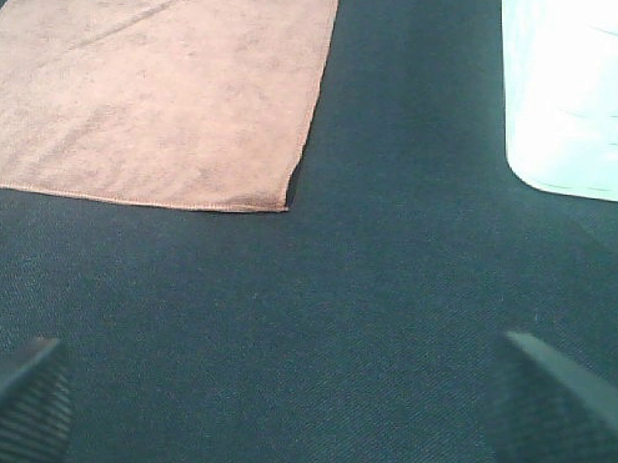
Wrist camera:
The spot at x=100, y=215 sits 45.5 centimeters from the camera.
The distance between the camera and the spot at x=50, y=224 comes out to 44.9 centimeters.
By my estimate, the spot at x=174, y=0 is 62.9 centimeters from the camera.
In camera coordinates, the spot at x=315, y=411 has a depth of 37.2 centimeters.
Relative to the camera, the spot at x=355, y=422 sits at a depth of 36.9 centimeters.
The camera is separated from the spot at x=6, y=130 by 50.5 centimeters.
By my estimate, the spot at x=45, y=424 is 10.5 centimeters from the camera.
